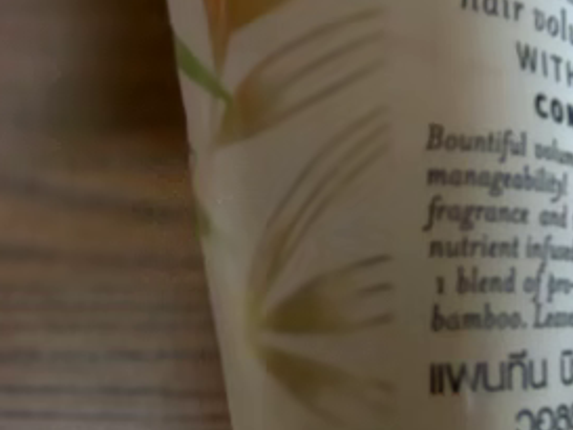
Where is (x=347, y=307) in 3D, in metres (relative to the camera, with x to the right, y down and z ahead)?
(0.005, 0.007, 0.055)

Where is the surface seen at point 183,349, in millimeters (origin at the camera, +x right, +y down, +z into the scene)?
(-22, 29, 152)

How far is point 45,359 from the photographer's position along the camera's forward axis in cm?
14.9

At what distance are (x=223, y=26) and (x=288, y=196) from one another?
1.6 centimetres

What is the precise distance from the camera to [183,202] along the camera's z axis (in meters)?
0.15

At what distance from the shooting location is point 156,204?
145mm

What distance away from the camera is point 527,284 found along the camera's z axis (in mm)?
54

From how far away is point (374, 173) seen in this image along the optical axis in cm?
5.4

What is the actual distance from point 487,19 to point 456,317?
2.4 centimetres

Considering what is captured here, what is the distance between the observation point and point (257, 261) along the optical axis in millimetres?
60

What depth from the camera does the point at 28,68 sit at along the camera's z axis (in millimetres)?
138

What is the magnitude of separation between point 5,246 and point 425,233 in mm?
112

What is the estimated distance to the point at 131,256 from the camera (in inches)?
5.79

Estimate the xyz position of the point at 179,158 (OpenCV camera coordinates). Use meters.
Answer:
(-0.021, -0.011, 0.144)

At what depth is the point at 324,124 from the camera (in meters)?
0.06

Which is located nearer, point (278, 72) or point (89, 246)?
point (278, 72)

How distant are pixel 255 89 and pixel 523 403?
0.03 meters

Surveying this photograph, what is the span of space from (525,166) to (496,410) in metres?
0.02

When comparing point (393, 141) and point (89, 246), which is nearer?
point (393, 141)

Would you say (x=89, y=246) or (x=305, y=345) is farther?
(x=89, y=246)

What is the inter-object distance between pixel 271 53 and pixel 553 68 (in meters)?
0.02
